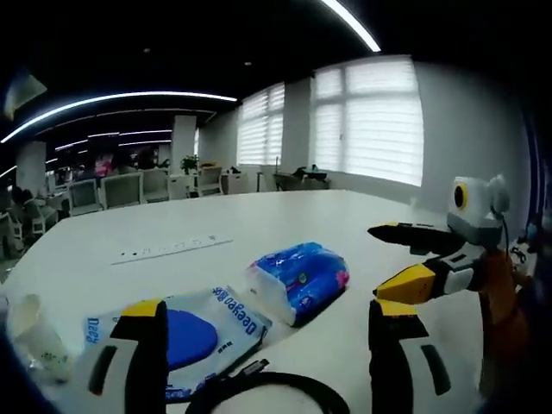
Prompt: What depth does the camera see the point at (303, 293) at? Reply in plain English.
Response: From the viewpoint of this photo, the point at (303, 293) is 21.6 cm away.

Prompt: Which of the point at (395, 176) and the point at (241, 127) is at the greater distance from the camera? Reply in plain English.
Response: Between the point at (241, 127) and the point at (395, 176), the one that lies farther from the camera is the point at (241, 127).

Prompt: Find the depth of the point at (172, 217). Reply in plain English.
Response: Along the camera's viewing axis, the point at (172, 217) is 59.4 cm out.

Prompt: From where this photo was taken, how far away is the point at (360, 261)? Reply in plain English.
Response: The image puts the point at (360, 261) at a depth of 37.1 cm.

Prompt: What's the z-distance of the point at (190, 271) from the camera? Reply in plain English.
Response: The point at (190, 271) appears at a camera distance of 29.9 cm.

